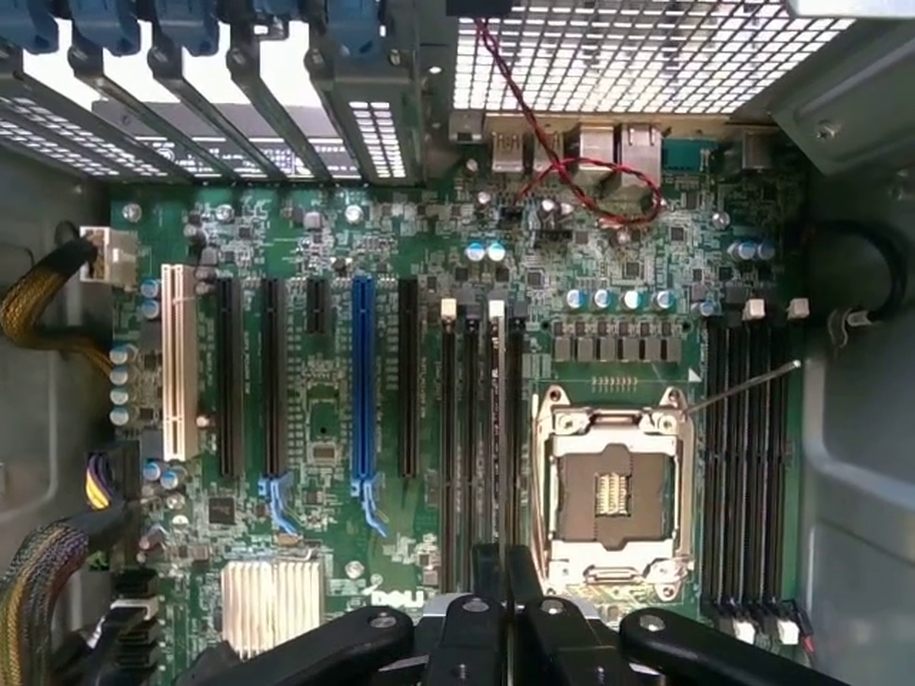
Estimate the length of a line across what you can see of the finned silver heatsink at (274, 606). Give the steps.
Real size: about 4.6 cm
Opposite edges: (222, 609), (323, 604)
Size in the image = sqrt((323 - 222)^2 + (609 - 604)^2) = 101 px
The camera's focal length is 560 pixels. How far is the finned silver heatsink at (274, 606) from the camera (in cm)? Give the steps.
Distance = focal length * real size / size in the image = 560 * 4.6 / 101 = 25.5 cm
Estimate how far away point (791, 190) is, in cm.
26.3
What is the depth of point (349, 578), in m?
0.264
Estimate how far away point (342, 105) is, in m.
0.164
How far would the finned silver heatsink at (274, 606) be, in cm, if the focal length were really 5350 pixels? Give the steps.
Distance = focal length * real size / size in the image = 5350 * 4.6 / 101 = 243.7 cm
